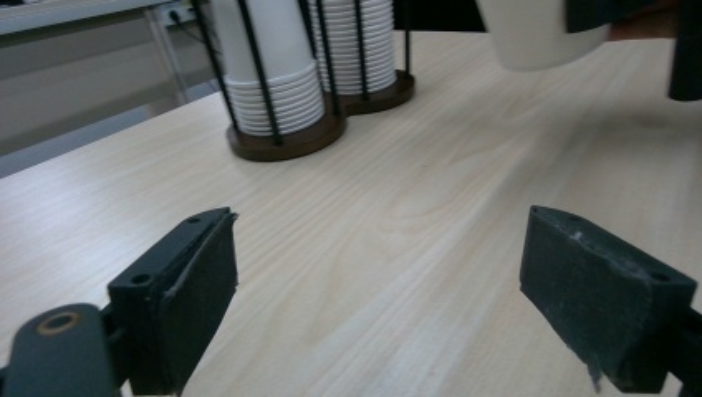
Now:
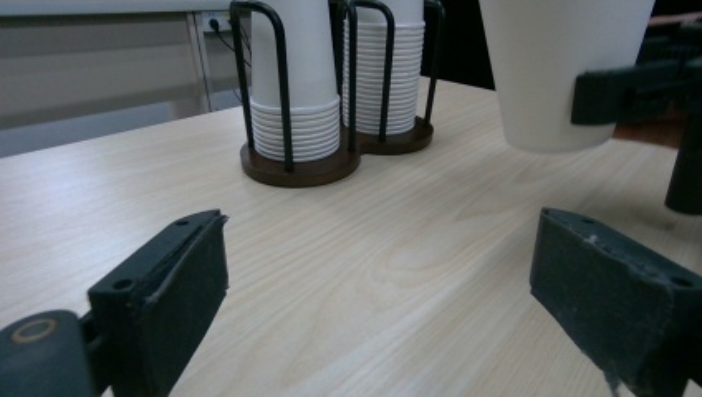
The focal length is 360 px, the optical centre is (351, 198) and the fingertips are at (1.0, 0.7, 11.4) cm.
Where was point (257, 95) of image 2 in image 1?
[232, 72]
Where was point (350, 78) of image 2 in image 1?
[323, 41]
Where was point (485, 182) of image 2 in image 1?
[476, 122]
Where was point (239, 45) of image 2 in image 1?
[206, 35]
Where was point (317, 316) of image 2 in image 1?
[331, 275]
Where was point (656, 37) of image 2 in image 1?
out of view
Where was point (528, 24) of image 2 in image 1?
out of view
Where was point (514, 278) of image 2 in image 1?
[517, 207]
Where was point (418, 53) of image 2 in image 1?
[386, 3]
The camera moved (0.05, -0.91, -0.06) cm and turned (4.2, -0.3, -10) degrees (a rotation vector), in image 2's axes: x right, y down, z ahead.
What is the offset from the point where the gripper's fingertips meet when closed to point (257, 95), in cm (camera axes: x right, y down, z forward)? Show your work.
In image 1: (232, 72)
Lens distortion: small
Without the rotation = (232, 72) rotated by (-4.2, 0.3, 10) degrees = (258, 83)
Parallax in y = 83 - 95 = -12 px
Pixels from centre = 83 - 198 = -115 px
Depth = (focal length * move down - pixels from centre * move ahead) / parallax = (360 * (-0.91) - (-115) * (-0.06)) / (-12) = (-327.6 - 6.9) / (-12) = -334.5 / (-12) = 27.9 cm
Right of the camera = (x - centre x) * depth / focal length = (257 - 351) * 27.9 / 360 = -7.3 cm
Down from the camera = (y - centre y) * depth / focal length = (95 - 198) * 27.9 / 360 = -8.0 cm
From the fingertips = (right, down, depth) - fingertips = (-7.3, -8.0, 27.9) - (1.0, 0.7, 11.4) = (-8.3, -8.7, 16.5) cm
Is that point where the fingertips would close? no
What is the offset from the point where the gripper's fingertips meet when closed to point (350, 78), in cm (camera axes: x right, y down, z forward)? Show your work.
In image 1: (323, 41)
Lens distortion: small
Without the rotation = (323, 41) rotated by (-4.2, 0.3, 10) degrees = (350, 69)
Parallax in y = 69 - 78 = -9 px, too small to triangulate
Depth by eye ≈ 28.9 cm
Right of the camera = (x - centre x) * depth / focal length = (350 - 351) * 28.9 / 360 = -0.1 cm
Down from the camera = (y - centre y) * depth / focal length = (78 - 198) * 28.9 / 360 = -9.6 cm
From the fingertips = (right, down, depth) - fingertips = (-0.1, -9.6, 28.9) - (1.0, 0.7, 11.4) = (-1.1, -10.3, 17.5) cm
Is that point where the fingertips would close? no
